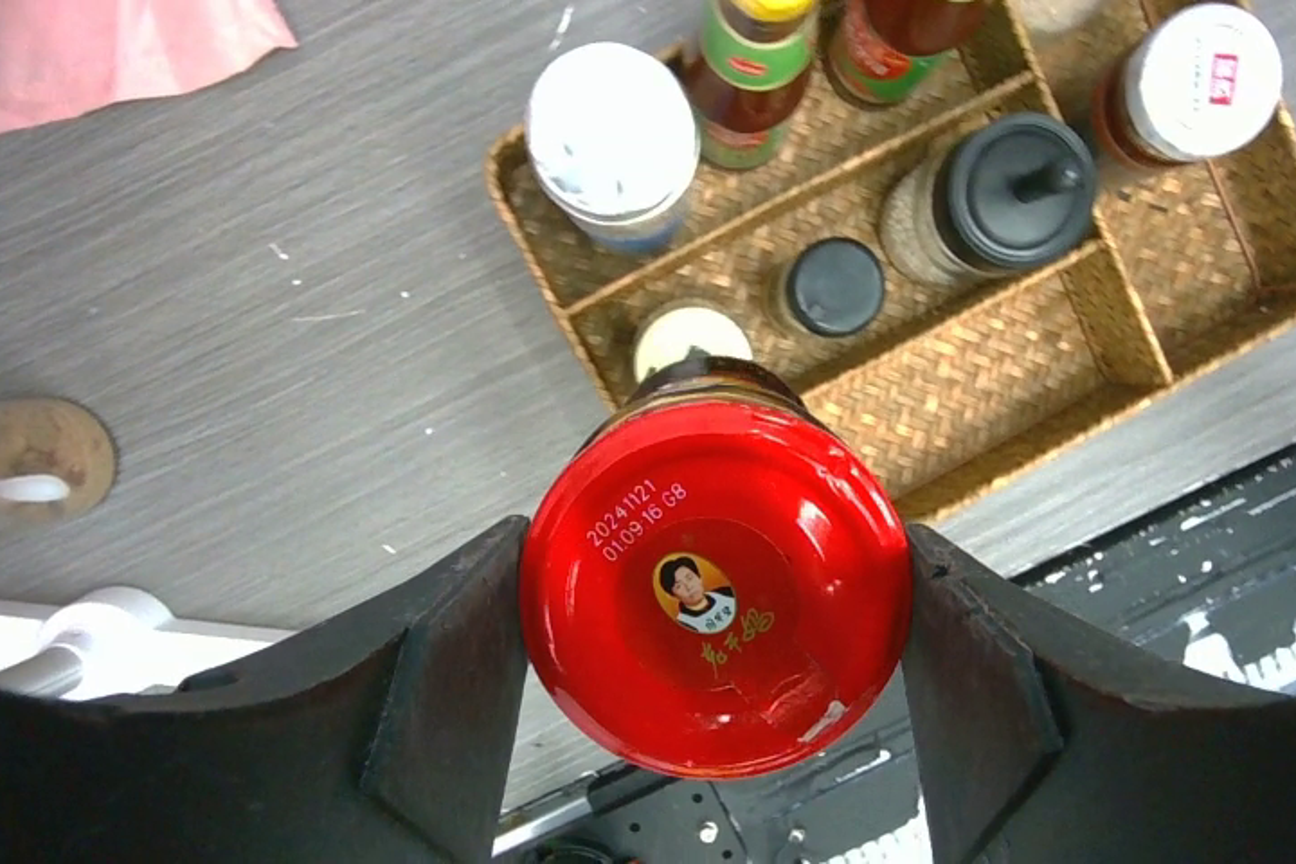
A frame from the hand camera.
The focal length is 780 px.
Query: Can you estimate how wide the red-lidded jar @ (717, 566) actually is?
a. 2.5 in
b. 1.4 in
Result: a. 2.5 in
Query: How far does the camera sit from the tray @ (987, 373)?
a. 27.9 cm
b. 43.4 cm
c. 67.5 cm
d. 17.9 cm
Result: b. 43.4 cm
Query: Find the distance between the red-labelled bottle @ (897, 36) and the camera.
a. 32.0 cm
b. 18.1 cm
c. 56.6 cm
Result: a. 32.0 cm
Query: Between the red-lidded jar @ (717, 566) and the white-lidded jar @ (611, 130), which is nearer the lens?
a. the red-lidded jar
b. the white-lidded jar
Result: a. the red-lidded jar
